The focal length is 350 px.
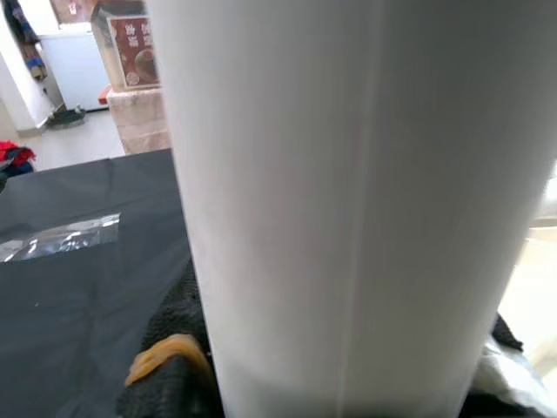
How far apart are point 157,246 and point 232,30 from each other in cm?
34.6

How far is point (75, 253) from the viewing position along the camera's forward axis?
0.356 meters

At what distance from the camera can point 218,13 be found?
0.137ft

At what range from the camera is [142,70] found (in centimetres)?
102.4

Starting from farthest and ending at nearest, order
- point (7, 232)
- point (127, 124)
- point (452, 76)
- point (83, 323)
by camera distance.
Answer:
point (127, 124), point (7, 232), point (83, 323), point (452, 76)

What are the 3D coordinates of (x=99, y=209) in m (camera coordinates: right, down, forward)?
(-0.225, 0.006, 0.433)

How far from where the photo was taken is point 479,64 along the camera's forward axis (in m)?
0.042

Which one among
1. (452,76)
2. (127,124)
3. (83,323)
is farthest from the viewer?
(127,124)

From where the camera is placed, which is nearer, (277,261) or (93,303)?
(277,261)

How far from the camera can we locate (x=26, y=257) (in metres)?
0.357

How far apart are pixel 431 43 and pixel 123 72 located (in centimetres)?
114.2

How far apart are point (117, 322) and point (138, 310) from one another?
1.7cm

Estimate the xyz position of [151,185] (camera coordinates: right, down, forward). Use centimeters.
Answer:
(-17.7, -2.6, 48.2)

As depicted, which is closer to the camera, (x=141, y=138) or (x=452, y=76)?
(x=452, y=76)

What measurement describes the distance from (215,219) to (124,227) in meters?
0.382

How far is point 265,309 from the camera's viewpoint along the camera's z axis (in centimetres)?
5.4

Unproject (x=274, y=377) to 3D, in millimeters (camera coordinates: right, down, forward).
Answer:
(-1, 30, 60)

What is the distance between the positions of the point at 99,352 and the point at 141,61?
959 mm

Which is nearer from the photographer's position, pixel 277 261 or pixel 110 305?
pixel 277 261

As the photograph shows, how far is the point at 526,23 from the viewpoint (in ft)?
0.134

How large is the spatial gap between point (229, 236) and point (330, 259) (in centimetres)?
1.5

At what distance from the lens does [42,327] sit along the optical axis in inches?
10.91

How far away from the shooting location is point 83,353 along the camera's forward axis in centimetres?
25.5
